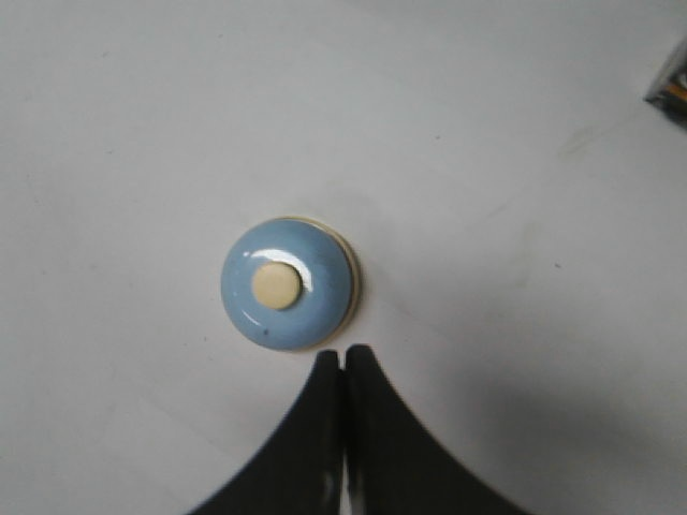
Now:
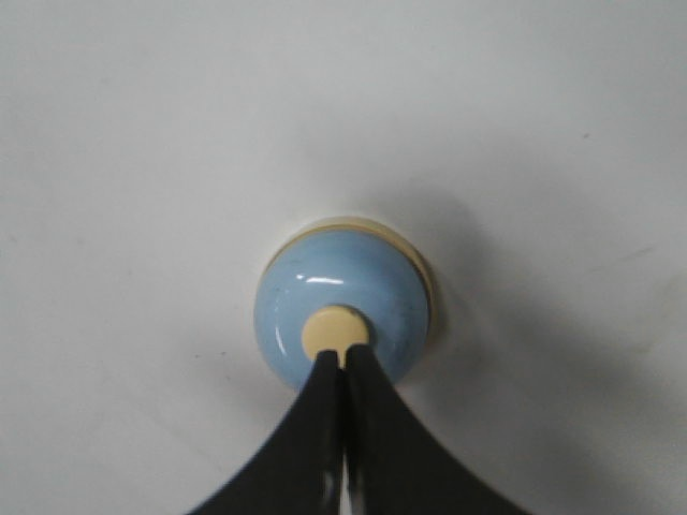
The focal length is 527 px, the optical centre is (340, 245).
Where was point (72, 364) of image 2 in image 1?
[89, 365]
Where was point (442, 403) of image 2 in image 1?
[378, 352]
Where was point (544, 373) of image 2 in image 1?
[451, 315]
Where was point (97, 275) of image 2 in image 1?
[105, 290]
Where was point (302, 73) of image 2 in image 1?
[241, 124]
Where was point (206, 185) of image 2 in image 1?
[182, 211]
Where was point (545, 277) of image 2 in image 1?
[436, 240]
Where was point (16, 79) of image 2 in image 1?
[44, 158]
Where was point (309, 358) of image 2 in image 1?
[256, 299]
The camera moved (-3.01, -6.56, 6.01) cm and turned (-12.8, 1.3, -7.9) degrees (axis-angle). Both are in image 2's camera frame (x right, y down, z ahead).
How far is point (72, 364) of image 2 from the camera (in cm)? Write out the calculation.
Same point in image 1: (89, 365)
Lens distortion: small
Corrected for the turn = (89, 365) rotated by (12.8, -1.3, 7.9) degrees = (73, 210)
Disparity in y = 210 − 364 = -154 px
Pixels from centre = 210 − 245 = -35 px
Depth = (focal length × move down − pixels from centre × move ahead) ÷ disparity = (527 × (-6.56) − (-35) × 6.01) ÷ (-154) = (-3457.12 − (-210.35)) ÷ (-154) = -3246.77 ÷ (-154) = 21.1 cm
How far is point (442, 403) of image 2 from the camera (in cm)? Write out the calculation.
Same point in image 1: (378, 352)
Lens distortion: small
Corrected for the turn = (378, 352) rotated by (12.8, -1.3, 7.9) degrees = (359, 236)
Disparity in y = 236 − 403 = -167 px
Pixels from centre = 236 − 245 = -9 px
Depth = (focal length × move down − pixels from centre × move ahead) ÷ disparity = (527 × (-6.56) − (-9) × 6.01) ÷ (-167) = (-3457.12 − (-54.09)) ÷ (-167) = -3403.03 ÷ (-167) = 20.4 cm
